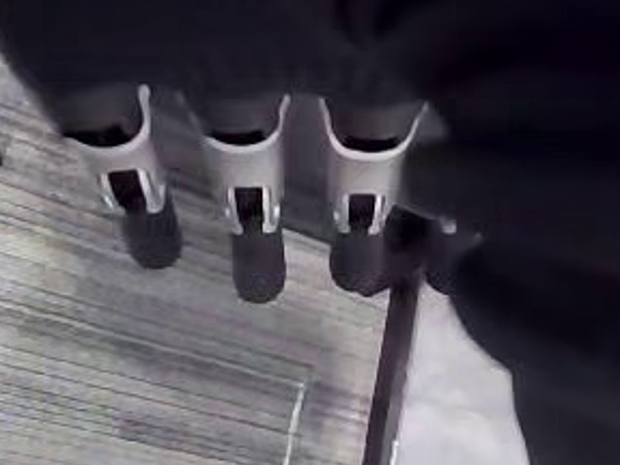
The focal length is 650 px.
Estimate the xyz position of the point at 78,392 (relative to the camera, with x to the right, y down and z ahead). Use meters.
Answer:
(-0.193, 0.134, 0.535)

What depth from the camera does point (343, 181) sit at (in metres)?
0.156

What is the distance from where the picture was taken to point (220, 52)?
8.8 centimetres

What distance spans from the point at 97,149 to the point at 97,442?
1.487 ft

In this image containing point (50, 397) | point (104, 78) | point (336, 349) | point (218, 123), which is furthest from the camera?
point (336, 349)

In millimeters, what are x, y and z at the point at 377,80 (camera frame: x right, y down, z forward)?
(8, -17, 82)

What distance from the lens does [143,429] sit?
54.4cm

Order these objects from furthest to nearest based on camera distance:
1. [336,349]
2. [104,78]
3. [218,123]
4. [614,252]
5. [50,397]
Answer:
[336,349]
[50,397]
[218,123]
[104,78]
[614,252]

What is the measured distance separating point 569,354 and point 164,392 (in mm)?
537

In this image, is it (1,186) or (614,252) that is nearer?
(614,252)

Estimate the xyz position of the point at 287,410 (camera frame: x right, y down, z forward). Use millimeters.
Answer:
(-22, 166, 593)

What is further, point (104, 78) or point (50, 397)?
point (50, 397)

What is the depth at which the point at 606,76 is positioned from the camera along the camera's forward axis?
2.12 inches

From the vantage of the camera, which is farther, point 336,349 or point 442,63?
point 336,349

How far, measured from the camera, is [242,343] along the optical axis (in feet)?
1.954

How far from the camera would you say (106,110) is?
0.403 ft

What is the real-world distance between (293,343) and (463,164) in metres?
0.557

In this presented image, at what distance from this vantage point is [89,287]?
56.3 centimetres

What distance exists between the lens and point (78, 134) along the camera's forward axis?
0.134m

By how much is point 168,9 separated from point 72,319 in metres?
0.512

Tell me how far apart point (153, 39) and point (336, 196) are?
0.079 meters

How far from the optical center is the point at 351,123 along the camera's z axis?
0.139 meters

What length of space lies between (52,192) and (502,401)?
415 mm
